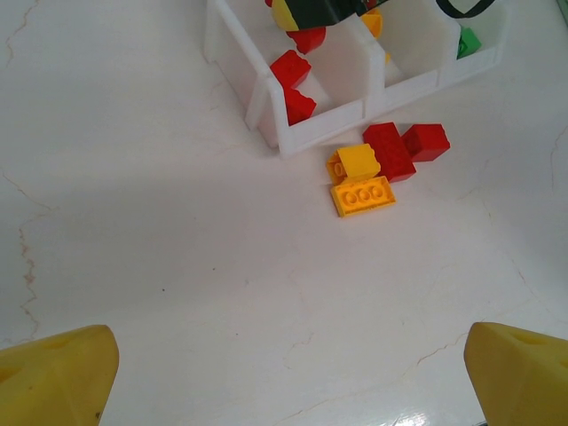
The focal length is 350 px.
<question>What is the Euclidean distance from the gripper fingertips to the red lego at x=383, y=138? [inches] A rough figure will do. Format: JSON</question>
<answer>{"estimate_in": 13}</answer>
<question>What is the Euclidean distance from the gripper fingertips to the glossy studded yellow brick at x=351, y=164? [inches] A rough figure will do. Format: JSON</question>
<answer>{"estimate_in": 10}</answer>
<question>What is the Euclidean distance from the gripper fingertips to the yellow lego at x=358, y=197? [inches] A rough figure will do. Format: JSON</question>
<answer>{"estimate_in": 11}</answer>
